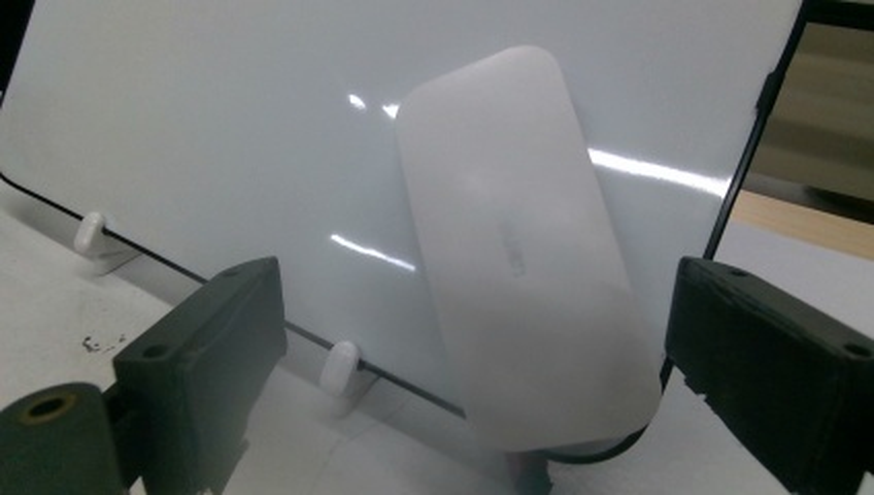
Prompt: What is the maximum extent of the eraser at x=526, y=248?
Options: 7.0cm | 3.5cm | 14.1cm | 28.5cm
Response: 14.1cm

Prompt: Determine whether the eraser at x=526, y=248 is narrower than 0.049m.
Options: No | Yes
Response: No

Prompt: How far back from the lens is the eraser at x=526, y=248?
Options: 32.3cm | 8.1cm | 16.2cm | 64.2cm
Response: 16.2cm

